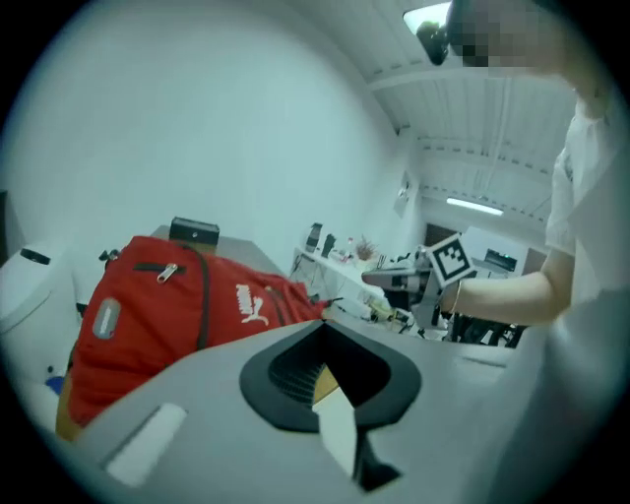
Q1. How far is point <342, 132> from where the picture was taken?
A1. About 113.9 cm.

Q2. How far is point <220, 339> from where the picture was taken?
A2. About 16.3 cm.

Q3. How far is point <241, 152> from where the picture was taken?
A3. About 74.6 cm.

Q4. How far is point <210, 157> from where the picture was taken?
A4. About 65.0 cm.

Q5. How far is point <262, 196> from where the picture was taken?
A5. About 93.7 cm.

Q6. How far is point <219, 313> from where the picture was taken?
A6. About 18.9 cm.

